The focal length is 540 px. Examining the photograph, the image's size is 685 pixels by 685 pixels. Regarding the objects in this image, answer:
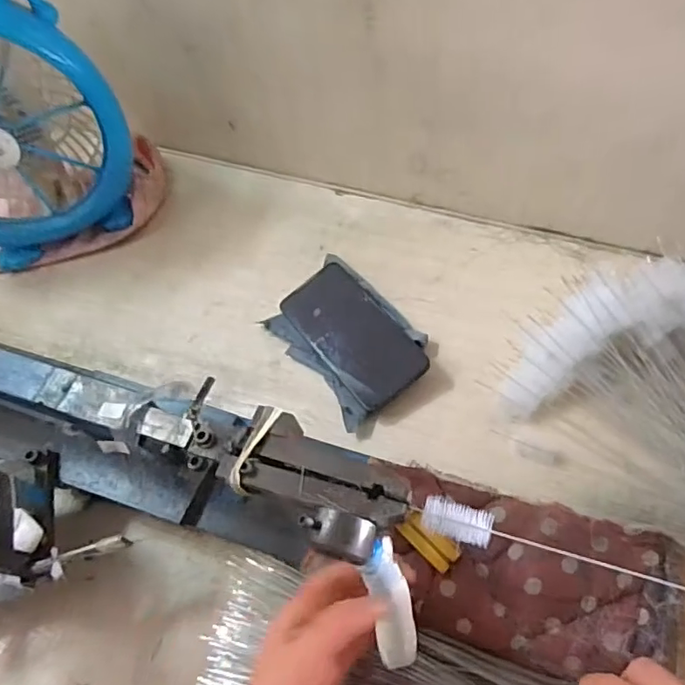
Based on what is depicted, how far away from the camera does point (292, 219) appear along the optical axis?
0.656 m

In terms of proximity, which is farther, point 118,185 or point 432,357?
point 118,185

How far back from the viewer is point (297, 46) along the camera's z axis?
555 mm

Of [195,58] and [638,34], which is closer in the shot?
[638,34]

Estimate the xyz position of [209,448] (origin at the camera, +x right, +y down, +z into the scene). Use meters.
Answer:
(-0.081, 0.069, 0.353)

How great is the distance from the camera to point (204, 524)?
45.0 cm

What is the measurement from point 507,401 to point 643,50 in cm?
30.3

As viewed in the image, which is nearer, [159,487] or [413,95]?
[159,487]

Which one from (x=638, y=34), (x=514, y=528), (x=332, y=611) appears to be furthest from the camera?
(x=638, y=34)

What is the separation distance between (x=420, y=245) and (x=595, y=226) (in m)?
0.189

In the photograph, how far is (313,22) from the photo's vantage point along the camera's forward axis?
1.735 ft

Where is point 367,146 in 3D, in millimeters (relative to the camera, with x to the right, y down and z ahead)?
(32, -206, 611)

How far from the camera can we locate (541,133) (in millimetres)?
522

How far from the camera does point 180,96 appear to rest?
0.683 m

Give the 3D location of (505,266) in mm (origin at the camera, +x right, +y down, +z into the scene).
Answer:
(180, -81, 585)

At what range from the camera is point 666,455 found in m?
0.434

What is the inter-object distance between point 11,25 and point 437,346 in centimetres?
45.2

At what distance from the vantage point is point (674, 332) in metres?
0.462

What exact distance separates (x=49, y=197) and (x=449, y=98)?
483 millimetres

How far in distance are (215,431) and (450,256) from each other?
0.349 meters

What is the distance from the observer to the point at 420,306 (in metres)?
0.578

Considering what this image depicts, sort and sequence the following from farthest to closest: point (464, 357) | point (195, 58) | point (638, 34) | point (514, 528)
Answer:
point (195, 58) > point (464, 357) > point (638, 34) > point (514, 528)

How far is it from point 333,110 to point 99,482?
1.387 ft
